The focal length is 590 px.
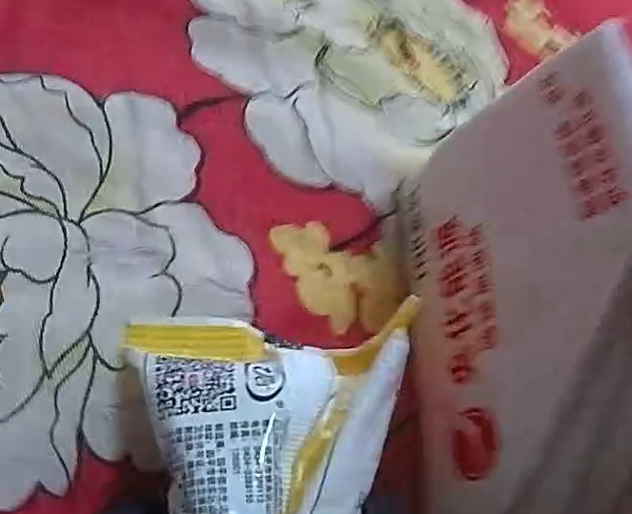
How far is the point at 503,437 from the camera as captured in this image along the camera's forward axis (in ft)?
0.371

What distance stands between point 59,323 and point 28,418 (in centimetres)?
2.2

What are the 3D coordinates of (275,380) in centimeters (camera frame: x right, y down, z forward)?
(-0.7, 2.2, 10.2)

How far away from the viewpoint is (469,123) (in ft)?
0.474

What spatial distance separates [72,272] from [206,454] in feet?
0.178

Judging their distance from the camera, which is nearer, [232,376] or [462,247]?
[232,376]

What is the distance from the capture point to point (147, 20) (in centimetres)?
16.2

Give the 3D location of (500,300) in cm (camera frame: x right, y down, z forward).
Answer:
(4.0, 0.9, 12.2)

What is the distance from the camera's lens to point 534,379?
0.110 m

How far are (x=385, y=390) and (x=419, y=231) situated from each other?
59 millimetres

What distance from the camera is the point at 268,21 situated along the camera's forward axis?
181 mm

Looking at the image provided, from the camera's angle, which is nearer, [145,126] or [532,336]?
[532,336]

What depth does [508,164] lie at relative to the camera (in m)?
0.129

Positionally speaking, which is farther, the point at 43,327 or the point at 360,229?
the point at 360,229

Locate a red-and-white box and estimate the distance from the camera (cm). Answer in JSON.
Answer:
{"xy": [583, 375], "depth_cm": 10.0}

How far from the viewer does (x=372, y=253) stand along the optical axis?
15.7 centimetres

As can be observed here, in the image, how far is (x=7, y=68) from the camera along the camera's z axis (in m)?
0.138

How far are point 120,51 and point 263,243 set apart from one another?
0.231 feet
